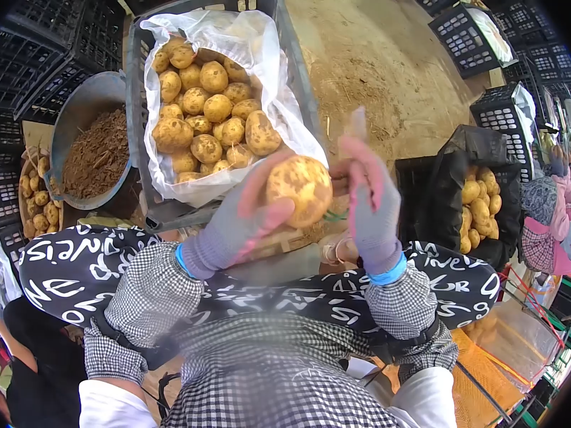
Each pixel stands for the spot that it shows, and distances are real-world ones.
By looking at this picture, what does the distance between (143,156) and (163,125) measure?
7.4cm

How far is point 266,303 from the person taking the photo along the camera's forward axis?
0.357m

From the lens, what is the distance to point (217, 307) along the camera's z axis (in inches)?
12.77

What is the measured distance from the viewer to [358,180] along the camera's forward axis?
23.7 centimetres

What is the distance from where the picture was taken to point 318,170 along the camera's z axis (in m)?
0.222

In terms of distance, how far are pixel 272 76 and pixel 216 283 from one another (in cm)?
38.6

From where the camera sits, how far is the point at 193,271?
22.2cm

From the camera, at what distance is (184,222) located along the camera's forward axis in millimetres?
348

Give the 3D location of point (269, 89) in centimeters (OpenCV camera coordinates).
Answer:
(-2.6, -21.3, 33.2)

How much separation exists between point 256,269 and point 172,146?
32.4 cm

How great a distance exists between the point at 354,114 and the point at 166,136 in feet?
1.820

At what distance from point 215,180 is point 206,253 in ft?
0.511

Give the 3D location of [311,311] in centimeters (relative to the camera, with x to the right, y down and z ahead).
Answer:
(4.5, 16.6, 34.6)

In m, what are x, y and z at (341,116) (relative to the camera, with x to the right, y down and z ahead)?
(0.180, -0.308, 0.631)

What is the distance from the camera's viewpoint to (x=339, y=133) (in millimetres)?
632

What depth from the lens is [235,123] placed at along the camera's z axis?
41.4 cm

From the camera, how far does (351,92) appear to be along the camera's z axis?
0.626 metres

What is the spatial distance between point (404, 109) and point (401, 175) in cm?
25.4
